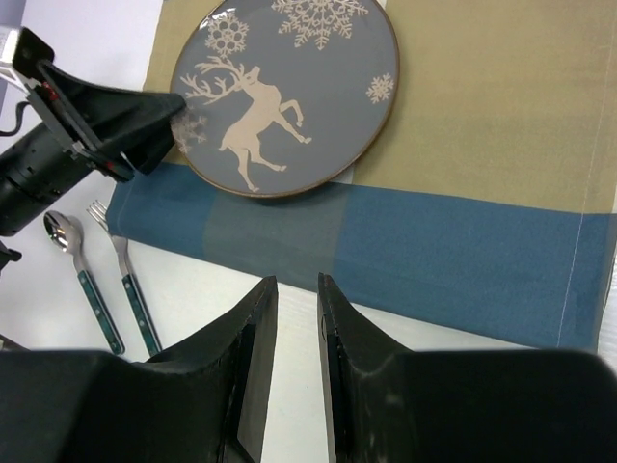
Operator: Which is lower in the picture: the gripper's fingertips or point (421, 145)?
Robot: The gripper's fingertips
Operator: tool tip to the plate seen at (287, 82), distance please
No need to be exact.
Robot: 0.26 m
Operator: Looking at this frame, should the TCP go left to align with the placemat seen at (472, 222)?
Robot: No
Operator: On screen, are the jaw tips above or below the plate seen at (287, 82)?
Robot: Below
